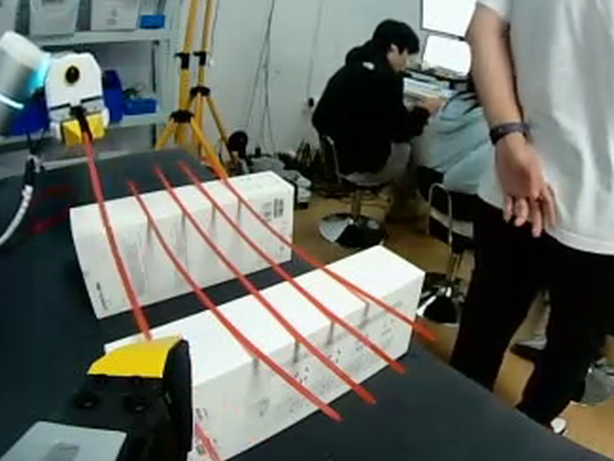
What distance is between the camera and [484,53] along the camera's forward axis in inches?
24.68

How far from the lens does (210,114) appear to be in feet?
8.520

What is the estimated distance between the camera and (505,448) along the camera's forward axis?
0.296 metres

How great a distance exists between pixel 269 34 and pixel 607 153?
2535 mm

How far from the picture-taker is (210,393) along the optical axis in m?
0.247

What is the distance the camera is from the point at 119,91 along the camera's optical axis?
172.5cm

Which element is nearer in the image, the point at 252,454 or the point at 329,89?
the point at 252,454

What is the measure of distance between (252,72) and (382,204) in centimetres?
129.6

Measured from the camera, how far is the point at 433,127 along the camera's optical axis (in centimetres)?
127.8

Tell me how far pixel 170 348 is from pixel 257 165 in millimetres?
2210

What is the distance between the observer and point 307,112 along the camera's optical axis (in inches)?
120.60

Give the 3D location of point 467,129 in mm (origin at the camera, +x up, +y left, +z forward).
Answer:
(317, -499, 1148)

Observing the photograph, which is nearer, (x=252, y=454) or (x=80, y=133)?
(x=252, y=454)

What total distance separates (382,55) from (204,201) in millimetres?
1539

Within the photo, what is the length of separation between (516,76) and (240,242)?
0.557 meters

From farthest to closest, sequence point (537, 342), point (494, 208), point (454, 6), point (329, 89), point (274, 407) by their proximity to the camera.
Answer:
point (454, 6), point (329, 89), point (537, 342), point (494, 208), point (274, 407)

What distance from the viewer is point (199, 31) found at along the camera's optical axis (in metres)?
2.181

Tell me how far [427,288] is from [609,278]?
1.173 m

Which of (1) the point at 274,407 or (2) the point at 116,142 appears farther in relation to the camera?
(2) the point at 116,142

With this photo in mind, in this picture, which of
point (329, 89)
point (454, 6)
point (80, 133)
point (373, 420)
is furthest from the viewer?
point (454, 6)

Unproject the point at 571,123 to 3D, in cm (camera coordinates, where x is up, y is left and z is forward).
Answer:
(16.9, -42.5, 52.6)

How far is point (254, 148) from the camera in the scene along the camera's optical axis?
116.41 inches

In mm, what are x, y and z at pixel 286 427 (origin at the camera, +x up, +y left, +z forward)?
(-175, 28, 326)
